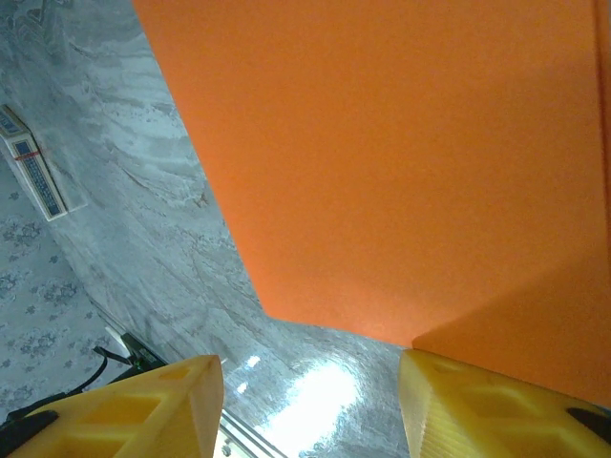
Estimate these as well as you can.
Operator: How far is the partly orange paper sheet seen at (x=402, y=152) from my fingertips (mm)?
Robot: 58 mm
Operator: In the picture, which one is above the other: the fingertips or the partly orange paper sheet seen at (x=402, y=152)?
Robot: the partly orange paper sheet seen at (x=402, y=152)
